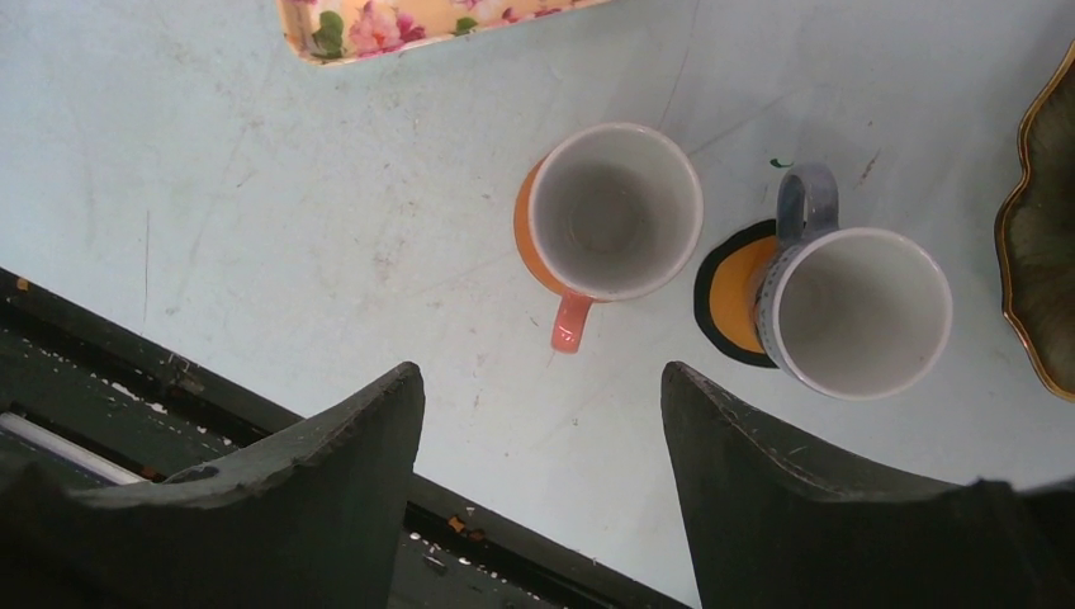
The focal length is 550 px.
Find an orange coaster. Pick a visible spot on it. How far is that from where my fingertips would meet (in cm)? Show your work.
Where the fingertips would meet: pixel (539, 371), depth ≈ 14.9 cm
Orange coaster: pixel (744, 253), depth ≈ 30.2 cm
Ahead = object depth - fingertip depth = 30.2 - 14.9 = 15.3 cm
Right of the fingertips ≈ 11.3 cm
Down from the fingertips ≈ -4.7 cm
Total distance = √(ahead² + right² + down²) = √(15.3² + 11.3² + (-4.7)²) = 19.6 cm
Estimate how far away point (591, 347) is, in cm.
31.4
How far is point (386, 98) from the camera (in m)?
0.311
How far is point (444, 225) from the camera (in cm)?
31.4
